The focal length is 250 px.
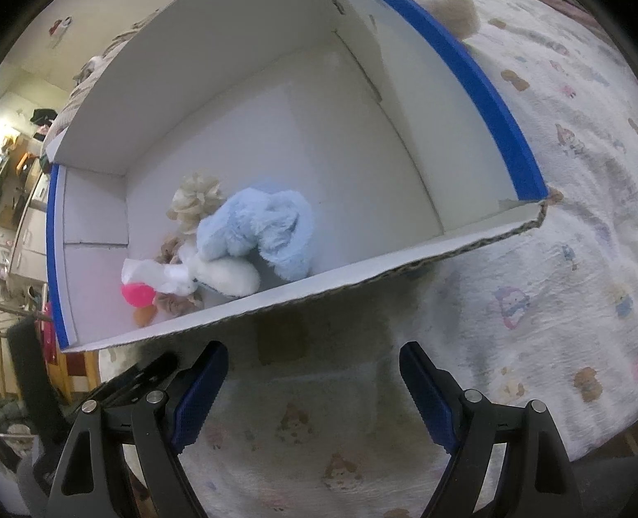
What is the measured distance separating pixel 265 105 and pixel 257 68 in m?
0.06

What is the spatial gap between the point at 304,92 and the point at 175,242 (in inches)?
7.08

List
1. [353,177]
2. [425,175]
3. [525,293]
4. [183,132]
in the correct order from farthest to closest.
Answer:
[183,132]
[353,177]
[425,175]
[525,293]

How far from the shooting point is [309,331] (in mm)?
164

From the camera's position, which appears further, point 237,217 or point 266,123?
point 266,123

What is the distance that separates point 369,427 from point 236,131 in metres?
0.26

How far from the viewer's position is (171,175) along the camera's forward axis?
231 mm

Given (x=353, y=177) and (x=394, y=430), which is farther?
(x=353, y=177)

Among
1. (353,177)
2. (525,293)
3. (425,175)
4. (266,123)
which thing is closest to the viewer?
(525,293)

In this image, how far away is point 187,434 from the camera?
0.06m

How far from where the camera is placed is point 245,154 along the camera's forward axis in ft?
0.65

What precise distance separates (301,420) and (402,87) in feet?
0.70

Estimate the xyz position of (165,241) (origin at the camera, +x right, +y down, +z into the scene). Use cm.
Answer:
(-16.1, -2.1, 23.1)

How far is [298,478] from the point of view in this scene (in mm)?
133

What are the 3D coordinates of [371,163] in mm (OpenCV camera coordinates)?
(37, -67, 166)

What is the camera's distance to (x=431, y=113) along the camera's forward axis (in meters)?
0.08

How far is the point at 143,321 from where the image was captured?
0.24 meters

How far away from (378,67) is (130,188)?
1.057 ft

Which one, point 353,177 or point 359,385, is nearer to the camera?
point 359,385

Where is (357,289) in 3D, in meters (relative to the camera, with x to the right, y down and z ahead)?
(0.024, 0.019, 0.158)

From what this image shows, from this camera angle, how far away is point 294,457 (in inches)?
5.51

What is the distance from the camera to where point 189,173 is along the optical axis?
22.1 centimetres

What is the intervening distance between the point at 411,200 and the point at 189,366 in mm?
230
